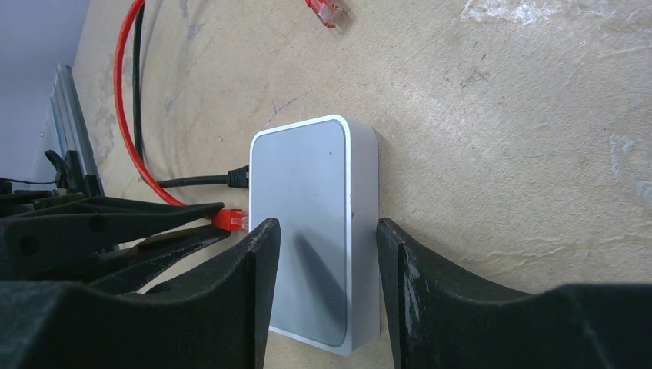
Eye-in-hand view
Input: In this picture, how far from the camera is the spot at pixel (457,48)?
Output: I'd say 135mm.
Input: What distance is the spot at pixel (410,214) from the camera at?
Output: Around 145mm.
Input: need distance the spot at pixel (410,214) to the spot at pixel (154,48)
Output: My estimate is 321mm.
Input: How much distance lies between the spot at pixel (437,224) and the spot at pixel (240,23), point to point?
Output: It's about 197mm.
Input: Estimate the distance from the camera to the spot at pixel (431,344).
Output: The spot at pixel (431,344) sits about 69mm away.
Input: Estimate the camera's range to the spot at pixel (437,224).
Output: Maybe 138mm.
Input: How far apart are the spot at pixel (221,137) and the spot at pixel (457,48) in real space, point to point?
Output: They're about 172mm apart.
Input: Find the depth of the spot at pixel (221,137).
Output: Approximately 244mm.
